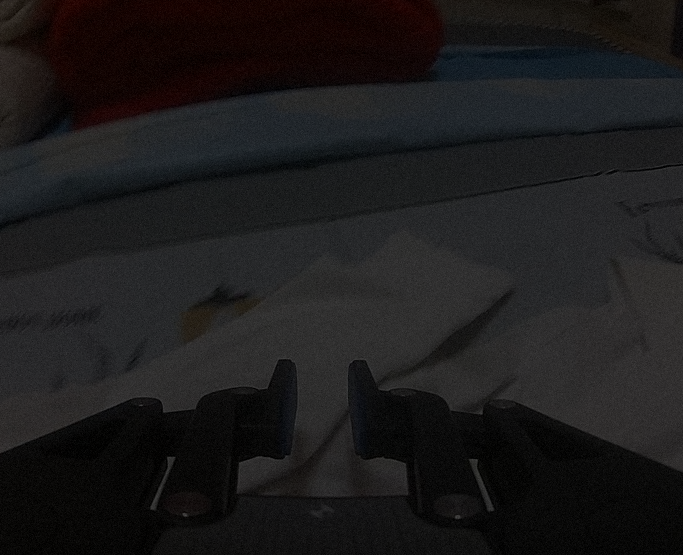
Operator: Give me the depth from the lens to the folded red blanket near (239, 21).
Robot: 0.516 metres
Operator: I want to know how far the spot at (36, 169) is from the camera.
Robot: 0.427 metres
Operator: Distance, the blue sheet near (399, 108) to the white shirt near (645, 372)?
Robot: 0.411 metres
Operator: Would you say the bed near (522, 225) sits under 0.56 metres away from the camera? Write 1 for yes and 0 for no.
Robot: 1
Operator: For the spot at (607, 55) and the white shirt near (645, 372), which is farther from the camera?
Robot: the spot at (607, 55)
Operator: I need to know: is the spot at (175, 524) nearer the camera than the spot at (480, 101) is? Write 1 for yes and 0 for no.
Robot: 1
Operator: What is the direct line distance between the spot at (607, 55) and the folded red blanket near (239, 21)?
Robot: 0.930 metres
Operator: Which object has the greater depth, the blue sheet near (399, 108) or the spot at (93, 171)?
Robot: the blue sheet near (399, 108)
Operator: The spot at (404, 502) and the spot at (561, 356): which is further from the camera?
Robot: the spot at (561, 356)
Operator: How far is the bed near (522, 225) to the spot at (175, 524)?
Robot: 0.388 metres
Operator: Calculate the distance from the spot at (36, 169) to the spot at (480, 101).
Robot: 0.564 metres
